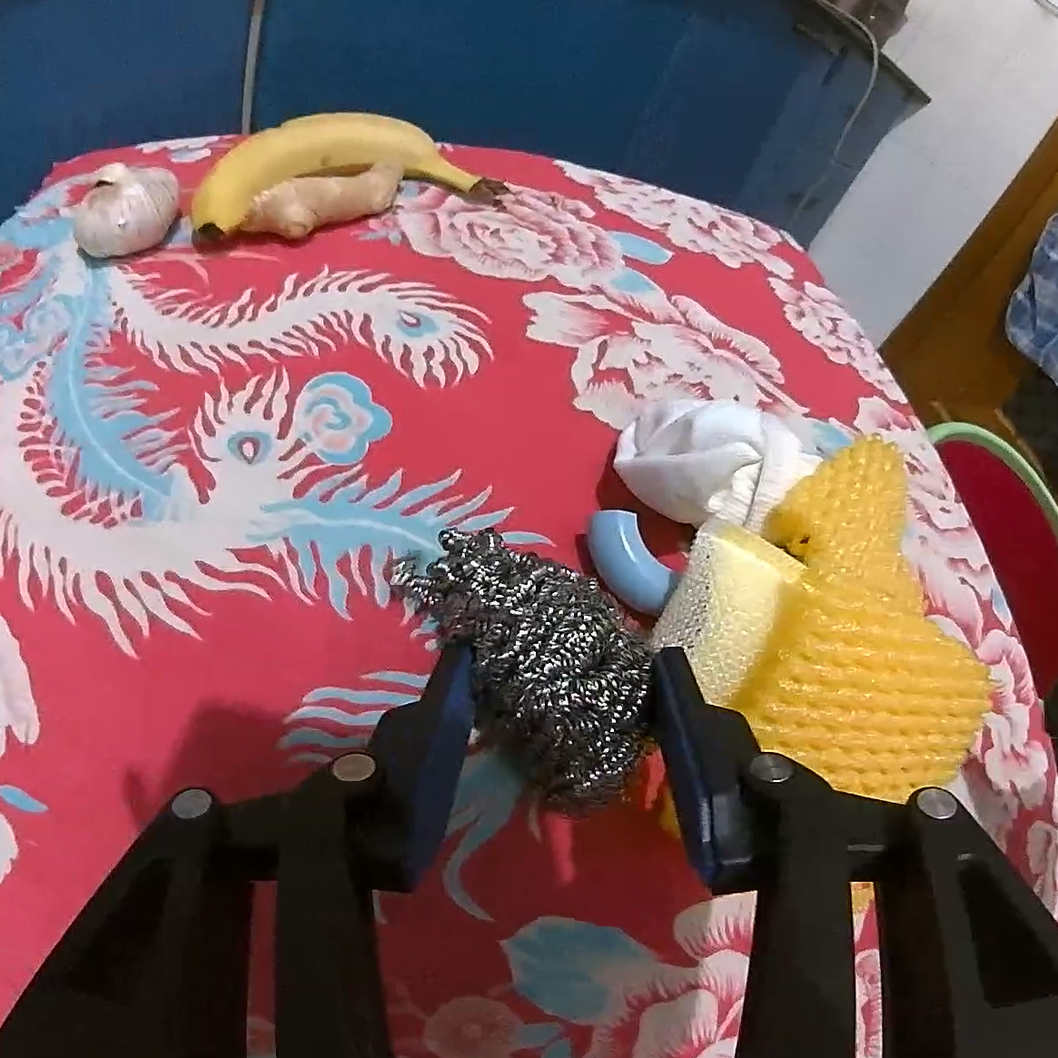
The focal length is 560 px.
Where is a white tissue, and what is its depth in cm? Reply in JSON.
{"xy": [695, 458], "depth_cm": 14.2}
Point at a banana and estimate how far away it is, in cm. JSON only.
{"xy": [336, 143], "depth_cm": 22.3}
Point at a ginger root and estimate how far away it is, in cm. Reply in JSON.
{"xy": [291, 208], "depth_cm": 19.4}
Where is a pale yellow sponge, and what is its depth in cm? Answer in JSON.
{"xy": [725, 601], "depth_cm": 13.4}
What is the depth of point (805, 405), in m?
0.256
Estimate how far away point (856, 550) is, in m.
0.154
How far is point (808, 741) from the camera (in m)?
0.115
